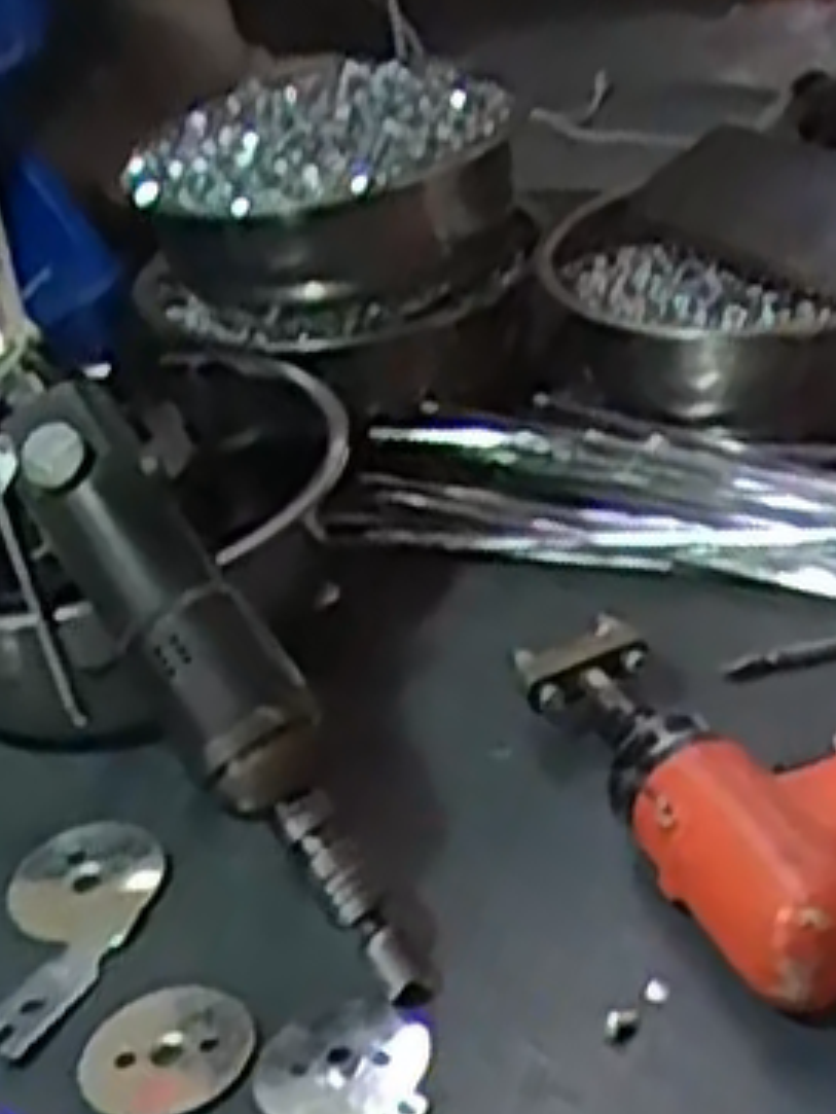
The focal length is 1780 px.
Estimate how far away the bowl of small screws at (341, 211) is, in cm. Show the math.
Edges: (118, 189), (513, 189)
Physical size: about 18.2 cm
Size in the image = 513 - 118 = 395 px
Depth = focal length * physical size / size in the image = 1780 * 18.2 / 395 = 82.0 cm
